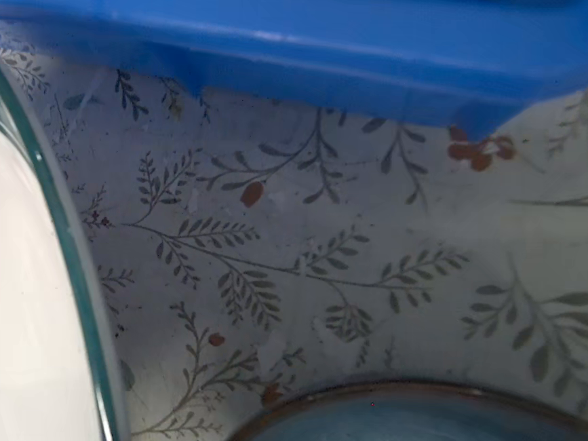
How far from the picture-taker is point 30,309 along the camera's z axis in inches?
5.32

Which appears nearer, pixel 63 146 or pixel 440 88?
pixel 440 88

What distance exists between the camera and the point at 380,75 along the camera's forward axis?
0.110m

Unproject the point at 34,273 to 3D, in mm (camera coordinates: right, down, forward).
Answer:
(-83, 17, 132)

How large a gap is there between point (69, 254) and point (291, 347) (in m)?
0.135

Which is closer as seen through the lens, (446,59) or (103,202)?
(446,59)

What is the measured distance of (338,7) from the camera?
10.3cm

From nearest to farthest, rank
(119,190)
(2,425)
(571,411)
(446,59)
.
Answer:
(446,59), (2,425), (571,411), (119,190)

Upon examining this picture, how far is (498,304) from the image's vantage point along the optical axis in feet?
0.621

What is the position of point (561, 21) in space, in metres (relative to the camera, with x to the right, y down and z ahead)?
(0.042, -0.032, 0.098)

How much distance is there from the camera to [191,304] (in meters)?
0.200

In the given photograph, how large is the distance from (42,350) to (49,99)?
5.40 inches

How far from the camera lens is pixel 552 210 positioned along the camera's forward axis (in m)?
0.190

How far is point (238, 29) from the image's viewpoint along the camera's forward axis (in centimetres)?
10.5

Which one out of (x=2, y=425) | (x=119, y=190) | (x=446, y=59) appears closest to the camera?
(x=446, y=59)

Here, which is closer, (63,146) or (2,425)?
(2,425)

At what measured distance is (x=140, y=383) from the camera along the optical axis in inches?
7.85

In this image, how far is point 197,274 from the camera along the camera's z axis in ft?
0.657

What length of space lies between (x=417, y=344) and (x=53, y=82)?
0.654 ft

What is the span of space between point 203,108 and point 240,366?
10.6cm

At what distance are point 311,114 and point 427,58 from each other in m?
0.102

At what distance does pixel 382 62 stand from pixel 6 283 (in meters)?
0.133

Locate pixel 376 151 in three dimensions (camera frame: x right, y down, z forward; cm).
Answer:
(2.8, -2.5, 19.6)
